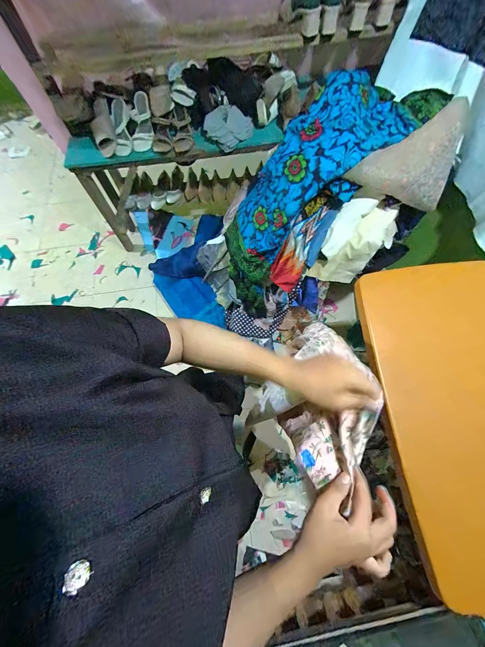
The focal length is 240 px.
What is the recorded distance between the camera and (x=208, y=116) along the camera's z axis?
981 millimetres

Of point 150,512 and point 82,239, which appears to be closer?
point 150,512

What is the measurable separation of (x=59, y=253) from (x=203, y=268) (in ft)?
3.29

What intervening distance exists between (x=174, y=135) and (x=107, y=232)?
850mm

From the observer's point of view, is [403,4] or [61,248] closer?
[403,4]

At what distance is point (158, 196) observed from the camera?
54.95 inches

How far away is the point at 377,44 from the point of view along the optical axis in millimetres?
875

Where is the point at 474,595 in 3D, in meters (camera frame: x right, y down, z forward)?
(0.465, 0.546, 0.477)

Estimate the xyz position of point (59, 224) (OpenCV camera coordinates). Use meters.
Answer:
(-1.244, -0.671, 1.613)

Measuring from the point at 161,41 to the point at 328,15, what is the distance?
0.57 m

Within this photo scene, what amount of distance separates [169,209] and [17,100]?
130.9cm

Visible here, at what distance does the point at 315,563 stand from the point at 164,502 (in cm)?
19.3

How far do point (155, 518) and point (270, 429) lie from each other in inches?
41.35

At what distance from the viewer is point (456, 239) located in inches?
40.06

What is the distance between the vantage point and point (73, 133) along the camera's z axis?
3.437 feet

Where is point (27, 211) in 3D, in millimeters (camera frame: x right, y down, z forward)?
(-1461, -764, 1611)

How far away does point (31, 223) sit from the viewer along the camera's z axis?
1614 mm

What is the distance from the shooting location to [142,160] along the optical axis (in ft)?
3.38

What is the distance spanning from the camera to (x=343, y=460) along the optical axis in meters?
0.33

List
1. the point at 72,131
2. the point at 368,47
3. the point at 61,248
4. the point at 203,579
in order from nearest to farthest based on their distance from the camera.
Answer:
the point at 203,579 < the point at 368,47 < the point at 72,131 < the point at 61,248

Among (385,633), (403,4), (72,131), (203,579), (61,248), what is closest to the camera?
(203,579)

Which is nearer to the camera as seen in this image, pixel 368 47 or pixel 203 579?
pixel 203 579

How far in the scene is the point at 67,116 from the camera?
3.237 feet
